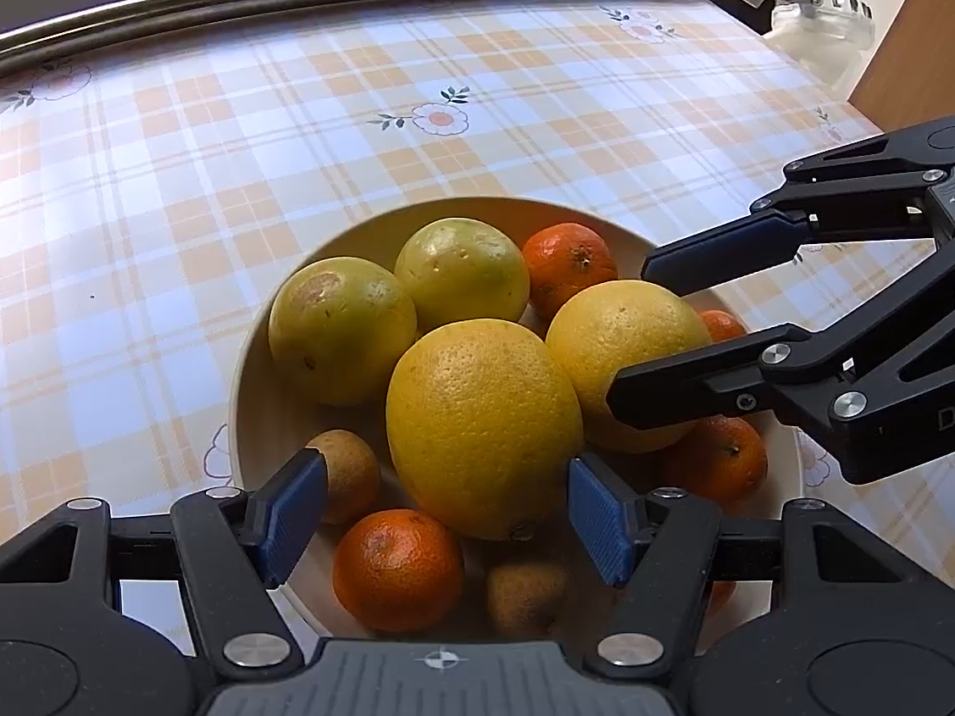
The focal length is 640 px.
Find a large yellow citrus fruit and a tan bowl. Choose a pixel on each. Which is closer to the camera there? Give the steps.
Large yellow citrus fruit: pixel (480, 407), depth: about 15.7 cm
Tan bowl: pixel (274, 423), depth: about 18.6 cm
Comparison: 15.7 < 18.6
Closer to the camera: large yellow citrus fruit
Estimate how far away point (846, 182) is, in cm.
17.2
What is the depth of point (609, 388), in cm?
17.8
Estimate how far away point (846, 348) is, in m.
0.12
